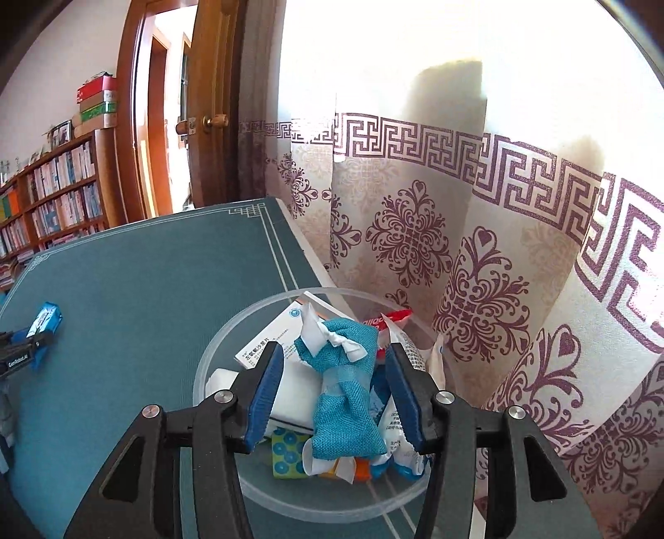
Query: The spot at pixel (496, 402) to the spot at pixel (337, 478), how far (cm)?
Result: ~12 cm
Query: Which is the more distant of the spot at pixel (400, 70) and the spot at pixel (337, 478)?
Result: the spot at pixel (400, 70)
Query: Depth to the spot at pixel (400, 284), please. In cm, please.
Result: ~36 cm
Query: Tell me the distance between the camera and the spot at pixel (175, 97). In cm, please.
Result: ~191 cm
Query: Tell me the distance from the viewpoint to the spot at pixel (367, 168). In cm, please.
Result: ~26 cm
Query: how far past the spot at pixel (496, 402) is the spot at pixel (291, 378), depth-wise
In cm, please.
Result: ~4 cm
